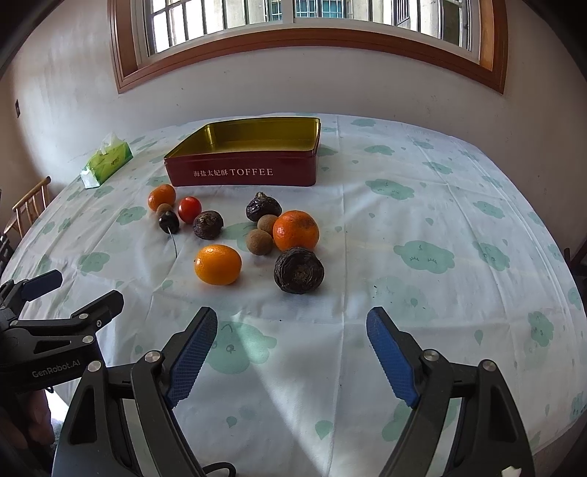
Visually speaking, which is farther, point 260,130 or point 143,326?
point 260,130

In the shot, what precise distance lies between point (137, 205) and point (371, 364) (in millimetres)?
374

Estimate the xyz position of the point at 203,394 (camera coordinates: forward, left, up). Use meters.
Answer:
(0.129, 0.064, -0.104)

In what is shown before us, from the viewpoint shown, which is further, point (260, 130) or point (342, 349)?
point (260, 130)

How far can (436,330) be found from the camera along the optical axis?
5.97 inches

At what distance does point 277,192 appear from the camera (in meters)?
0.286

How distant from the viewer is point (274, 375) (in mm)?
140

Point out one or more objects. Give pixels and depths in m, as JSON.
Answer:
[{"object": "cherry tomato", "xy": [190, 209], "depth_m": 0.240}, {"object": "red toffee tin", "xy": [242, 176], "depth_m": 0.294}, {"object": "dark cherry", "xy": [169, 222], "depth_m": 0.232}]

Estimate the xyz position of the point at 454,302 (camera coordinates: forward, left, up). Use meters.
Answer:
(0.166, -0.150, -0.049)

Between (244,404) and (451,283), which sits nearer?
(244,404)

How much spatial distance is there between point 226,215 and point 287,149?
20.1cm

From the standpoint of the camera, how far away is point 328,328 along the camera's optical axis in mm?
163

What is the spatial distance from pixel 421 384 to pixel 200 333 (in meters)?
0.093

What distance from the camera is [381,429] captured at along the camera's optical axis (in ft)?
0.350

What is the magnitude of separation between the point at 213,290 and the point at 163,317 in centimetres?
5.4

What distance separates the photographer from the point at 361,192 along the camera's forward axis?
0.920ft

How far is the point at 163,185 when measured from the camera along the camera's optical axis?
0.866 ft

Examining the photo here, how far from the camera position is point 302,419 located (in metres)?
0.118
